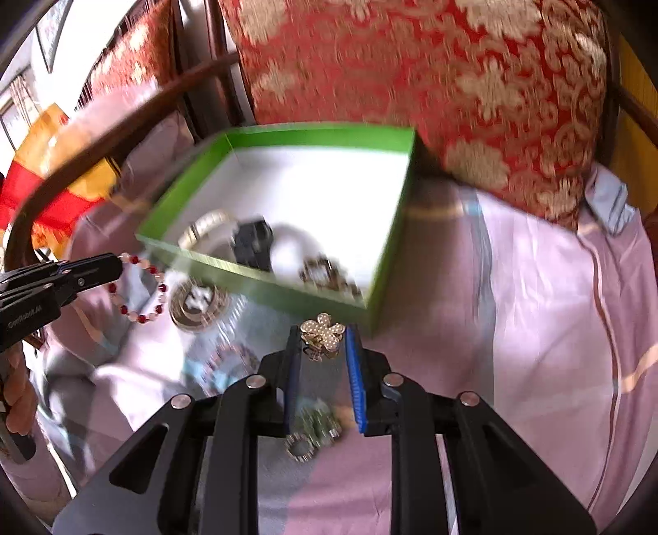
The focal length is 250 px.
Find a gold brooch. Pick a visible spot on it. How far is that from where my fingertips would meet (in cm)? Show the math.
Where the fingertips would meet: at (327, 337), depth ≈ 12.9 cm
Gold brooch: at (323, 337), depth ≈ 12.0 cm
Forward = object depth - fingertip depth = 12.0 - 12.9 = -0.9 cm
Right of the fingertips ≈ -0.2 cm
Down from the fingertips ≈ -0.3 cm
Distance = sqrt(forward^2 + right^2 + down^2) = sqrt((-0.9)^2 + (-0.2)^2 + (-0.3)^2) = 1.0 cm
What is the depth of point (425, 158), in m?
0.251
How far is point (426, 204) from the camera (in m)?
0.264
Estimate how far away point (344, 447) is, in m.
0.154
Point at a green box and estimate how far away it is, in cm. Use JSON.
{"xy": [382, 149], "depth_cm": 26.7}
